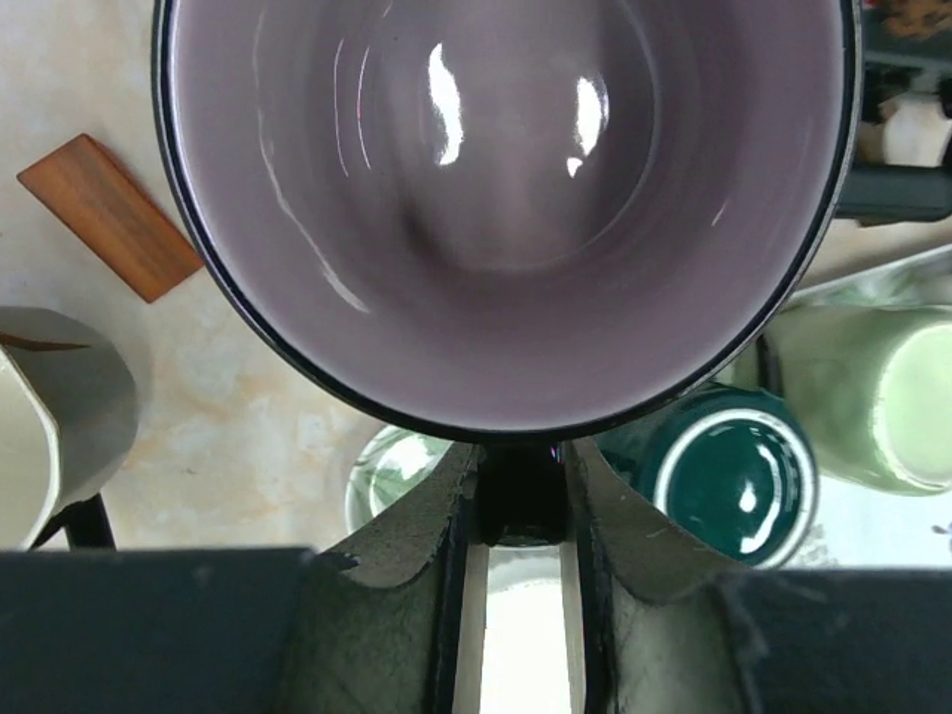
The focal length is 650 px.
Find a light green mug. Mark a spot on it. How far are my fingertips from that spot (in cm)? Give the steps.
Where the fingertips would meet: at (525, 440), depth ≈ 14.9 cm
Light green mug: at (893, 375), depth ≈ 26.1 cm
Ahead = object depth - fingertip depth = 26.1 - 14.9 = 11.2 cm
Right of the fingertips ≈ 15.0 cm
Down from the fingertips ≈ -1.2 cm
Straight-line distance = √(ahead² + right² + down²) = √(11.2² + 15.0² + (-1.2)²) = 18.8 cm
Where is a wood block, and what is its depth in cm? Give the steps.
Position in the image: (79, 182)
Opposite edges: (86, 244), (141, 189)
Size in the image = √((141 - 86)² + (244 - 189)²) = 78 px
Real size ≈ 3.0 cm
Distance = focal length × real size / size in the image = 650 × 3.0 / 78 = 25.0 cm
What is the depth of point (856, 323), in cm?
28.2
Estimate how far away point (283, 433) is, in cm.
29.1
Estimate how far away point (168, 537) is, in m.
0.281
